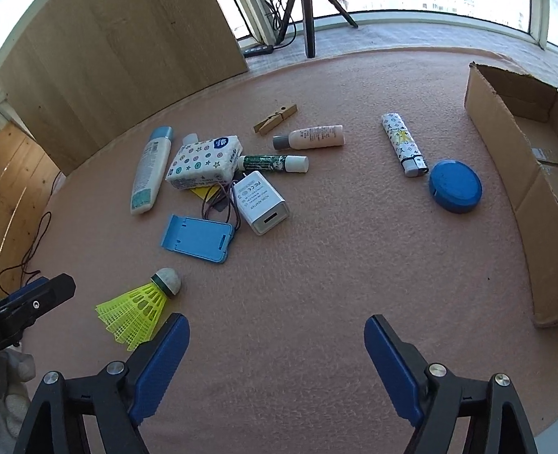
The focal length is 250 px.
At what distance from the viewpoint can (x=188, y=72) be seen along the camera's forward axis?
1.257 feet

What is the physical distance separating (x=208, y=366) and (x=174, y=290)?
7.2cm

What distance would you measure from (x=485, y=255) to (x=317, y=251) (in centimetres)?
13.9

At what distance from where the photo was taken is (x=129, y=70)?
353mm

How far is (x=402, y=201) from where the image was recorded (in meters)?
0.192

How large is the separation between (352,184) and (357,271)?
7.9 cm

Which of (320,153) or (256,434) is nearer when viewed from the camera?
(256,434)

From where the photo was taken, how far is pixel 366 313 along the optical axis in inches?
6.29

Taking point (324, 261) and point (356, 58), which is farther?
point (356, 58)

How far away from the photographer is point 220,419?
14.7cm

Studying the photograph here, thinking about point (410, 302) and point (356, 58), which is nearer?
point (410, 302)

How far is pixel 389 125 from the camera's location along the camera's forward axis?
22.3 cm

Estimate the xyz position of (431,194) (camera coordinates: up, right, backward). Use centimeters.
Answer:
(3.0, 12.8, -18.4)

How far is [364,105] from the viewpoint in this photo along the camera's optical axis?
0.261 meters

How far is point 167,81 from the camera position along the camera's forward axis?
1.275 feet

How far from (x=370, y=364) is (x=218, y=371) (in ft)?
0.371

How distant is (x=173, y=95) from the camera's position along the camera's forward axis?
0.412 m

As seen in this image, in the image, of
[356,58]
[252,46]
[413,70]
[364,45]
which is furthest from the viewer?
[252,46]

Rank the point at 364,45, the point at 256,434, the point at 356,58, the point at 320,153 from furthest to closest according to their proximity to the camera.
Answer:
the point at 364,45, the point at 356,58, the point at 320,153, the point at 256,434

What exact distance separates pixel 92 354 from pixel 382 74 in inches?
20.54

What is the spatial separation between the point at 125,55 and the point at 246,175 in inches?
15.30

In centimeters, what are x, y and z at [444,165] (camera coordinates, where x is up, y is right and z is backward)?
(5.6, 14.3, -18.1)

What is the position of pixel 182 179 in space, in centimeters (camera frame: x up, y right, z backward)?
(5.2, -10.2, -25.2)
